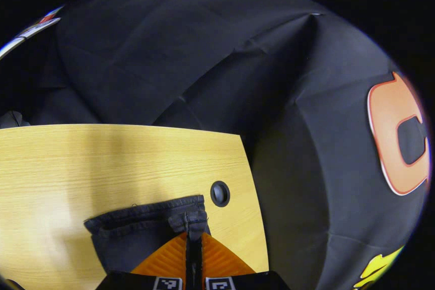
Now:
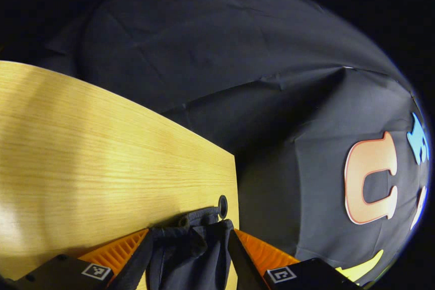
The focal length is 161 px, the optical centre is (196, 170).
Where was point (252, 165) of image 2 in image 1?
[260, 140]
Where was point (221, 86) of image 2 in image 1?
[203, 69]
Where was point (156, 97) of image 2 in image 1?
[150, 99]
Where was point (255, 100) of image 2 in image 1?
[244, 73]
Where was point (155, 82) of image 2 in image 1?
[143, 86]
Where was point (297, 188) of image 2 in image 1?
[316, 157]
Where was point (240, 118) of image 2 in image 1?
[237, 95]
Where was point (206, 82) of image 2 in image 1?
[187, 70]
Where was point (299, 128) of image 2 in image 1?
[298, 86]
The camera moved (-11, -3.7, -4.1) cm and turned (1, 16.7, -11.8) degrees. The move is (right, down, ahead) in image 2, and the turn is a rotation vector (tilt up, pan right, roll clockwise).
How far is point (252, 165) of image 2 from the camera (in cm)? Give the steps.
Match in image 1: (260, 140)
Lens distortion: too large to triangulate
Depth by eye ≈ 48.2 cm
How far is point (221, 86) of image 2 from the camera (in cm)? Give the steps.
Match in image 1: (203, 69)
Lens distortion: too large to triangulate
Depth by eye ≈ 46.5 cm
